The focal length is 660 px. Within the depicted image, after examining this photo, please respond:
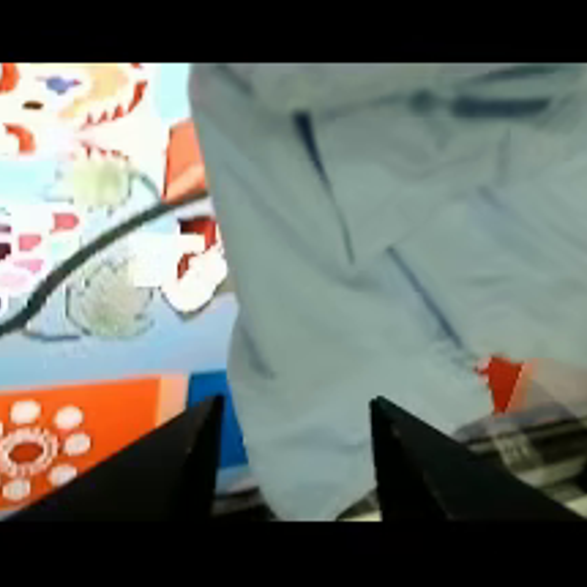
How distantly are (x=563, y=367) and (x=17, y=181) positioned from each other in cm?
42.8

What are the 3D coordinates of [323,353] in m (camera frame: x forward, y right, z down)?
(0.383, 0.017, 0.035)

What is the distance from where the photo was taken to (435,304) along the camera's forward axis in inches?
16.23

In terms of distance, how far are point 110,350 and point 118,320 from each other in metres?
0.016

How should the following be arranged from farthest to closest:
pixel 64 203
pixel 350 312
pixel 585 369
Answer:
1. pixel 585 369
2. pixel 350 312
3. pixel 64 203

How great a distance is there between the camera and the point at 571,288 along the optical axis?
1.549 feet

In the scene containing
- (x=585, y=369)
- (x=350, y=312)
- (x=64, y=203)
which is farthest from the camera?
(x=585, y=369)

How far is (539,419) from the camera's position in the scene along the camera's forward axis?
53.7 centimetres

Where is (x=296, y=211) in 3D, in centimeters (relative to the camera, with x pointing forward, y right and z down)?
(33.1, 0.1, -4.1)

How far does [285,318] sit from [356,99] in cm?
11.9

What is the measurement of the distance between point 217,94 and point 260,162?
0.039 meters

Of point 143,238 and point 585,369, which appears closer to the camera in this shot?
point 143,238

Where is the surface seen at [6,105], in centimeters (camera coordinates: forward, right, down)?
(24.7, -10.9, -7.2)

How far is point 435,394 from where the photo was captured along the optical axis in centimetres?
45.1

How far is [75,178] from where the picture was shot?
0.885ft

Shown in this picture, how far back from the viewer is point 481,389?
0.475 metres

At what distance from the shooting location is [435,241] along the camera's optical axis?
38.9 centimetres

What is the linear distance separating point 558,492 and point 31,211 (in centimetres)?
52.2

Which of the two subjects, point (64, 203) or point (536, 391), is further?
point (536, 391)

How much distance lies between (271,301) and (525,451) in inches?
12.23

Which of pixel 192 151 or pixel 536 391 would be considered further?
pixel 536 391

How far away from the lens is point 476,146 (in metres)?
0.372

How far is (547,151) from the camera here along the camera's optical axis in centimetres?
40.1
